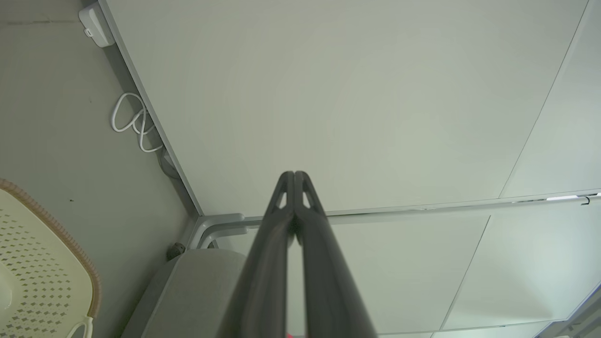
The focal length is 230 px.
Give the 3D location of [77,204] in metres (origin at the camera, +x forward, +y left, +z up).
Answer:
(0.498, 0.503, -0.099)

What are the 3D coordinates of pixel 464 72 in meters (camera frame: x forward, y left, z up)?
(0.604, -0.444, 0.238)

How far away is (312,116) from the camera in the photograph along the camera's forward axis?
68.2 centimetres

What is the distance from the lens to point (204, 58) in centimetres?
59.5

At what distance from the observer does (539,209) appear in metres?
0.829

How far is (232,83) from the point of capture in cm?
63.2

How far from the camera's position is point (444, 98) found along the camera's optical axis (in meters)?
0.644

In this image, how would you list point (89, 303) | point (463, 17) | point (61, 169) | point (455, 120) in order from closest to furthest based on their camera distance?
point (89, 303) < point (61, 169) < point (463, 17) < point (455, 120)

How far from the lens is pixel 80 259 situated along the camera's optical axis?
351 millimetres

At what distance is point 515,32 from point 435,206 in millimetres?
601

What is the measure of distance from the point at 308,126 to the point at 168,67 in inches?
16.47

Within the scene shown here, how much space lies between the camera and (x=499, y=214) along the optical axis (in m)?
0.846

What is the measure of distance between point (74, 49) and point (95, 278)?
0.521 meters

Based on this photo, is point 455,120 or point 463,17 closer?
point 463,17

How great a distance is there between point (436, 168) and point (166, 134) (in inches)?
35.53

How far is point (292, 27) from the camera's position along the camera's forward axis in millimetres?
555

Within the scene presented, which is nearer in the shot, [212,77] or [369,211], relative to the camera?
[212,77]

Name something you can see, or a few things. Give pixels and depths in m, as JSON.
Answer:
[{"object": "basket", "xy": [51, 263], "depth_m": 0.349}]
